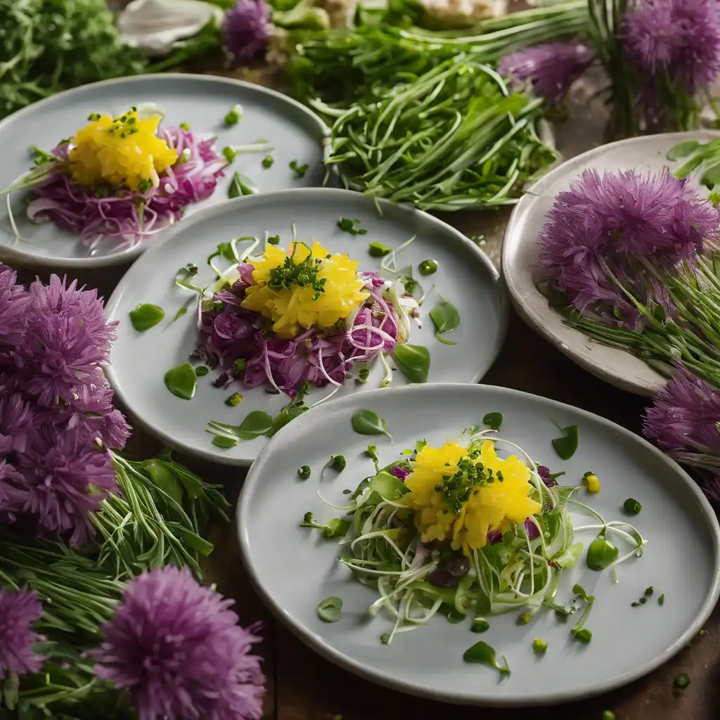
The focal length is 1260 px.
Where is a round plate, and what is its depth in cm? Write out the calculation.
Location: (323, 228)
Endpoints: (112, 349), (486, 260)
Size in pixels = √((486 - 112)² + (349 - 260)²) = 384 px
Physical size ≈ 22.8 cm
Depth = focal length × physical size / size in pixels = 1260 × 22.8 / 384 = 74.8 cm
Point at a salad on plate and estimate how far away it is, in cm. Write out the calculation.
Location: (472, 534)
Endpoints: (304, 517), (641, 554)
Size in pixels = √((641 - 304)² + (554 - 517)²) = 339 px
Physical size ≈ 16.8 cm
Depth = focal length × physical size / size in pixels = 1260 × 16.8 / 339 = 62.4 cm
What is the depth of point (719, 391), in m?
0.663
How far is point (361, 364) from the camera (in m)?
0.714
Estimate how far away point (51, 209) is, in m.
0.800
